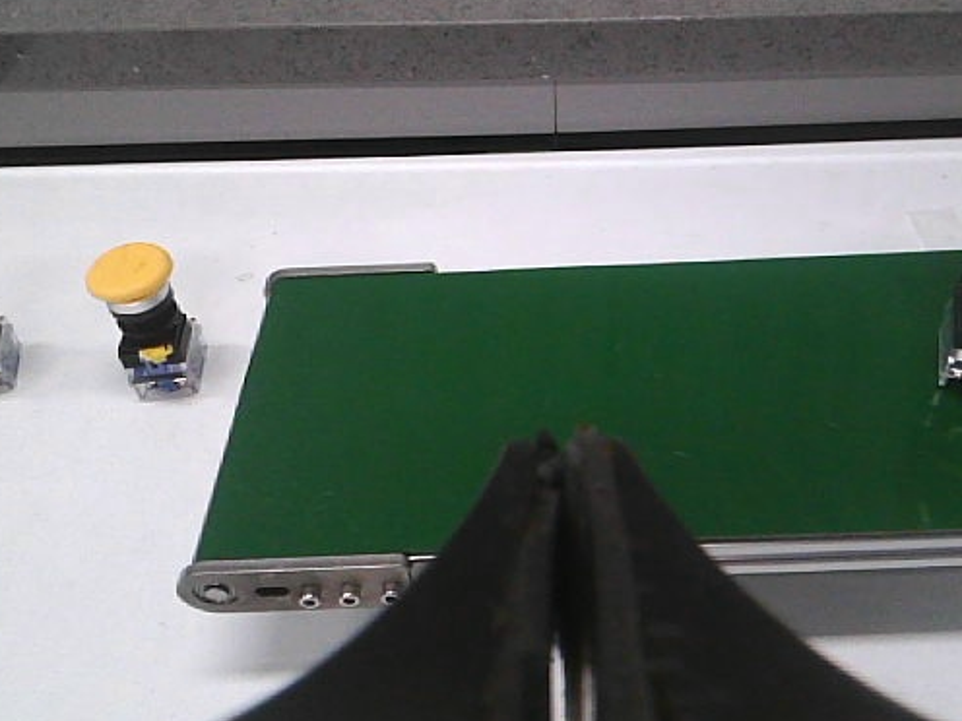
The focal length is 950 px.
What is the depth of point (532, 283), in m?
0.44
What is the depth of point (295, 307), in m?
0.43
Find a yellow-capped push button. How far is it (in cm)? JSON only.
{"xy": [130, 274], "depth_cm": 44.2}
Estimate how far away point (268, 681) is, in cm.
37.4
